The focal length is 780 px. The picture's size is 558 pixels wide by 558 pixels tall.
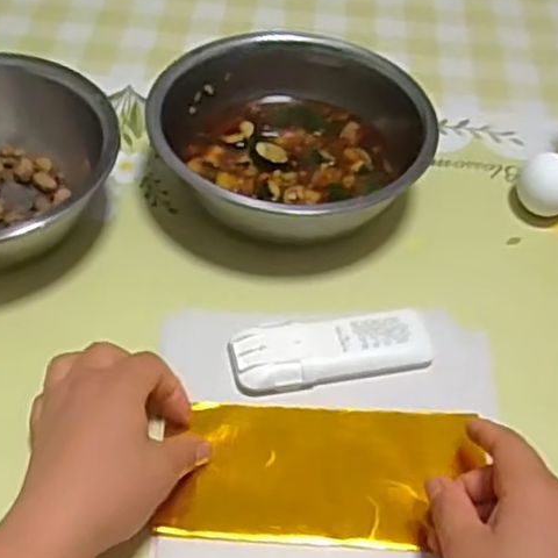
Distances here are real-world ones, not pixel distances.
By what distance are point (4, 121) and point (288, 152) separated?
208 millimetres

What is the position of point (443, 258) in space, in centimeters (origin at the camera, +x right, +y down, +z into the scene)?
(12.1, -1.4, 58.2)

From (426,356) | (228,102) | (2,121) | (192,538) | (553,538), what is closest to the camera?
(553,538)

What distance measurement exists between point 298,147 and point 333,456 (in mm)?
263

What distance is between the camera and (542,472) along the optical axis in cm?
37.7

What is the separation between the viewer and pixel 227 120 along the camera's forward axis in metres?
0.64

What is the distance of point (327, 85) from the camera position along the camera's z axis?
0.59 meters

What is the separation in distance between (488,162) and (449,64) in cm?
12.9

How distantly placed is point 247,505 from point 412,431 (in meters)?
0.11

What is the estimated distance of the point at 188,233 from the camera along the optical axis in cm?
57.9

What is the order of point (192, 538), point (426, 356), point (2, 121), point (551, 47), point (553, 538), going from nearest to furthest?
point (553, 538) → point (192, 538) → point (426, 356) → point (2, 121) → point (551, 47)

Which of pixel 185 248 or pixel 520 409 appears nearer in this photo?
pixel 520 409

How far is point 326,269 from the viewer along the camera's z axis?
577 millimetres

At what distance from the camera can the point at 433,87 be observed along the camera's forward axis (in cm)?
71.1

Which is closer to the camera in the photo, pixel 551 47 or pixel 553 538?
pixel 553 538

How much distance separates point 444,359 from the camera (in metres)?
0.50

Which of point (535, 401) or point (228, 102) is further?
point (228, 102)

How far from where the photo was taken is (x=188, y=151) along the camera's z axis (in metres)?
0.61

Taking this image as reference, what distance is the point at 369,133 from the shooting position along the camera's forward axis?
62.9cm

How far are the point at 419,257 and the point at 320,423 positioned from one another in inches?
6.89

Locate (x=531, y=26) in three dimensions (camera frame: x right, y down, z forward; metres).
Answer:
(0.242, -0.240, 0.773)

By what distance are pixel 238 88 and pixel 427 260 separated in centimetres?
20.2

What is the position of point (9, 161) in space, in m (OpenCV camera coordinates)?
(-0.203, -0.089, 0.595)
